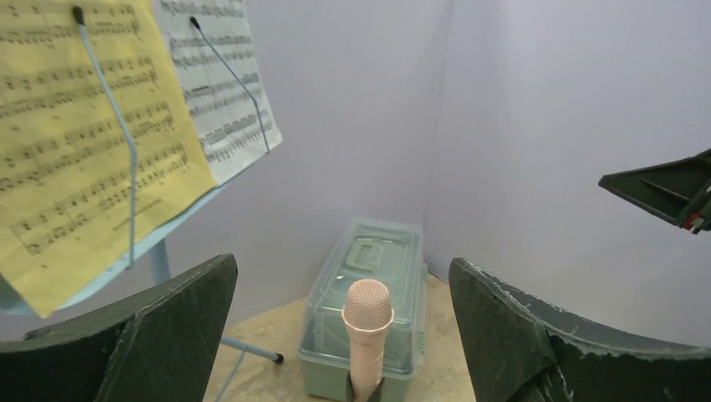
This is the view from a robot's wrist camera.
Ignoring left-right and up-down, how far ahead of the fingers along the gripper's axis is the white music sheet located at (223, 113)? 301 millimeters
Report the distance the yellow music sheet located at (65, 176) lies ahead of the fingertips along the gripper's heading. 104 millimeters
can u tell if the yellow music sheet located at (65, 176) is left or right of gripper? left
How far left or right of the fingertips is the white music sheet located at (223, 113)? left by 162 millimeters
